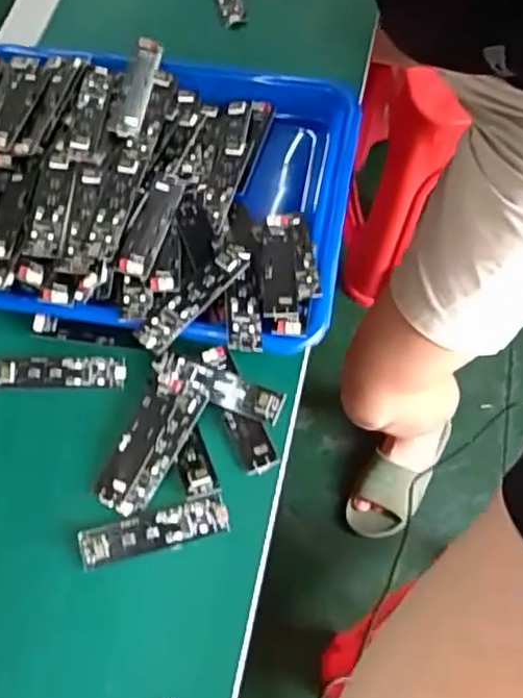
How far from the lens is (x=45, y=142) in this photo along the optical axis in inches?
20.12

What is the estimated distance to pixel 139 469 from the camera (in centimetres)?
43.0

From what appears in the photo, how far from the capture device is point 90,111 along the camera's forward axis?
0.517 m

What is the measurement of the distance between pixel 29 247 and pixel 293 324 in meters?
0.188

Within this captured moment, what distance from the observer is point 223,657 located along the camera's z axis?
38.2 cm

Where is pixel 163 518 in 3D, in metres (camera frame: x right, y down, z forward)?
(-0.062, 0.107, 0.417)

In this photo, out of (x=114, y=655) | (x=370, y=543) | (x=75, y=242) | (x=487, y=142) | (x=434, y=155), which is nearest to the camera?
(x=114, y=655)

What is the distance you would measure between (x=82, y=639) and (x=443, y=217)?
1.606 ft

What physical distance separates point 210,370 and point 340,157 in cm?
19.7

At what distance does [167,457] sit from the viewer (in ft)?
1.418

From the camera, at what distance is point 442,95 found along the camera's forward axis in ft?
3.068

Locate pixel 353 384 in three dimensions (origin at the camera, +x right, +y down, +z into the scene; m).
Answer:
(0.104, 0.041, 0.755)

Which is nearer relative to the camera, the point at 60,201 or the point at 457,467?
the point at 60,201

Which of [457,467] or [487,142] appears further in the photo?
[457,467]

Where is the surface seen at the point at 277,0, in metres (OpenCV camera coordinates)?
(0.015, -0.318, 0.626)

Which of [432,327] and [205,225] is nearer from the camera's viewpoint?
[205,225]

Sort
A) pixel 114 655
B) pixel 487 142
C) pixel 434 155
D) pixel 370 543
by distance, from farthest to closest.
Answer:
1. pixel 370 543
2. pixel 434 155
3. pixel 487 142
4. pixel 114 655

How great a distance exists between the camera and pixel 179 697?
1.225 feet

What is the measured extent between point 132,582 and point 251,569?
2.93 inches

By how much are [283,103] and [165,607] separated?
39.8 cm

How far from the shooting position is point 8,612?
41.3 centimetres

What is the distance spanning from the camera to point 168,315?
1.478 feet

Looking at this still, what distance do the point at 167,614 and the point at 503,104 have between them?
1.634 ft
